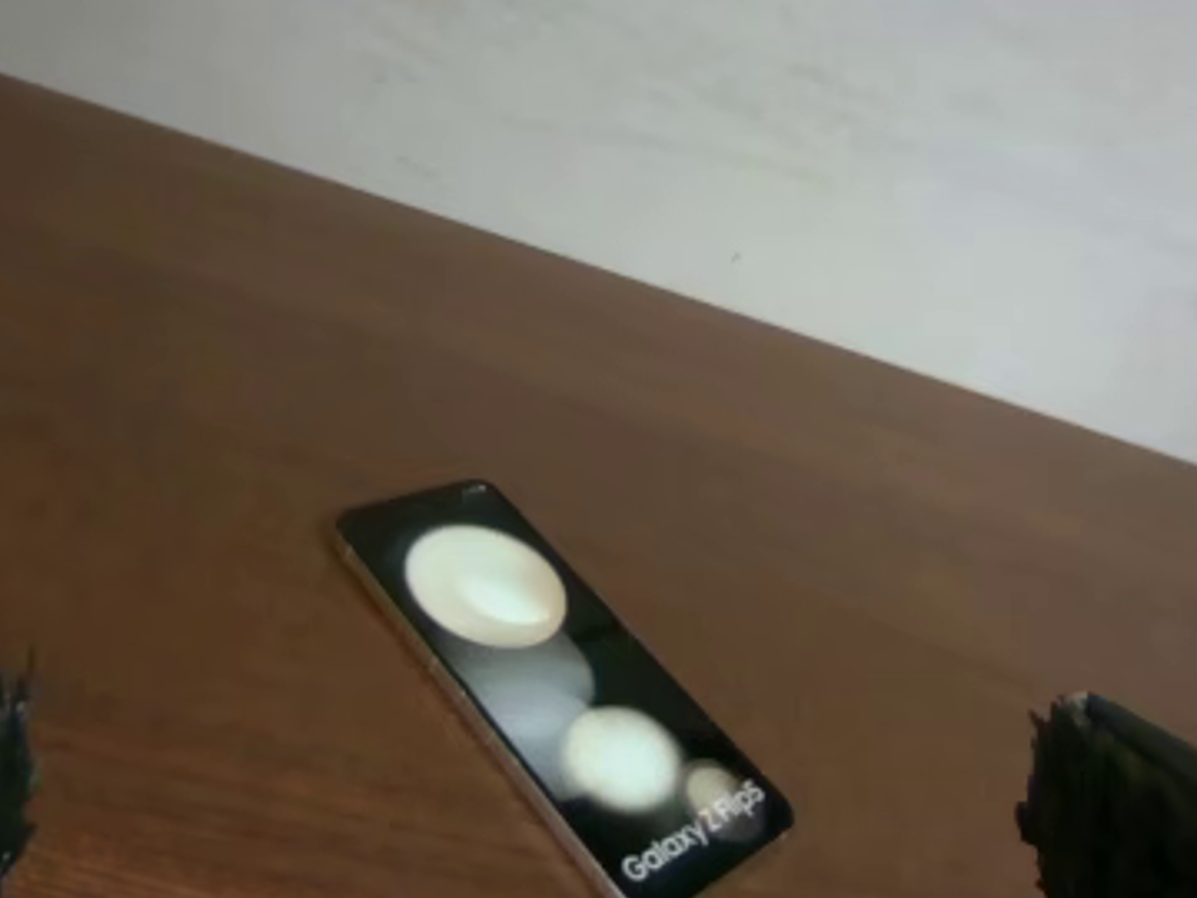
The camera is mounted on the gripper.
Operator: I'm curious how long the phone is. I need it in millimeters. Roughly is fine.
Robot: 162 mm
